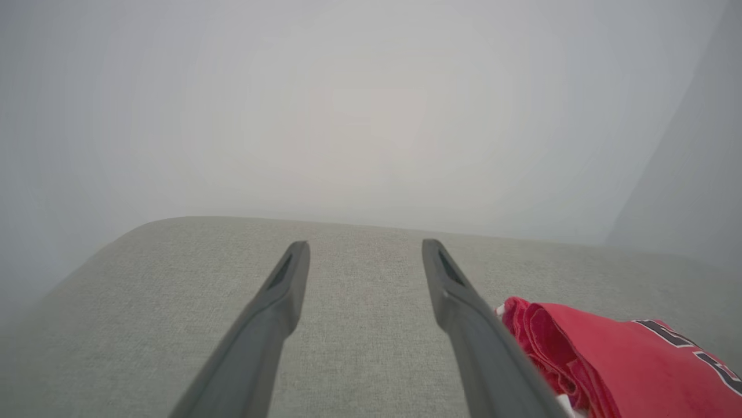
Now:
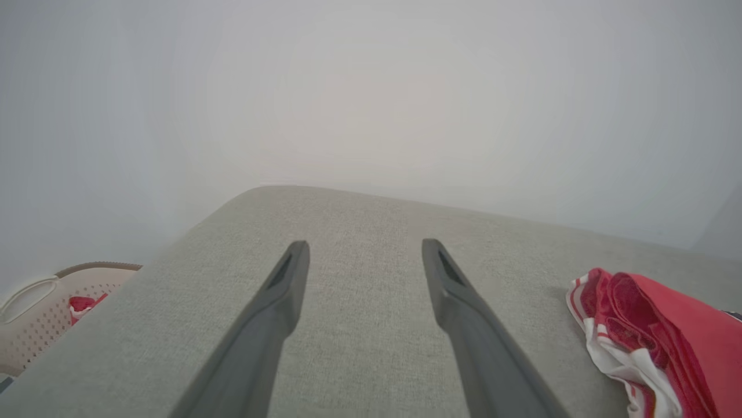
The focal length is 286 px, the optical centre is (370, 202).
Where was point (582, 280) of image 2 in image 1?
[499, 310]
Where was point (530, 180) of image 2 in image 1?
[455, 187]
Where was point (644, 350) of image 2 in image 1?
[565, 397]
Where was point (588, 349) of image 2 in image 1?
hidden
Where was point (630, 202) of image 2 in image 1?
[549, 200]
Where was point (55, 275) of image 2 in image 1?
out of view
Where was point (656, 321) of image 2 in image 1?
[574, 358]
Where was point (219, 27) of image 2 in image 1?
[90, 37]
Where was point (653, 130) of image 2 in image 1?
[562, 131]
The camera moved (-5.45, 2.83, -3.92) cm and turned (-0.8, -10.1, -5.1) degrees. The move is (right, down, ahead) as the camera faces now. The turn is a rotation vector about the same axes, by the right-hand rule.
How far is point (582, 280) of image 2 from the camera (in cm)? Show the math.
Match in image 1: (499, 310)
Lens distortion: small
With the camera's turn undone = (499, 310) rotated by (0.8, 10.1, 5.1) degrees = (553, 330)
Parallax in y = 330 - 280 = 50 px
Pixels from centre = 330 - 202 = 128 px
Depth = (focal length * move down - pixels from centre * move ahead) / parallax = (286 * 2.83 - 128 * (-3.92)) / 50 = (809.38 - (-501.76)) / 50 = 1311.14 / 50 = 26.2 cm
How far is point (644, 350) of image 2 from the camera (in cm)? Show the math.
Match in image 1: (565, 397)
Lens distortion: too large to triangulate
Estimated depth ≈ 19.8 cm
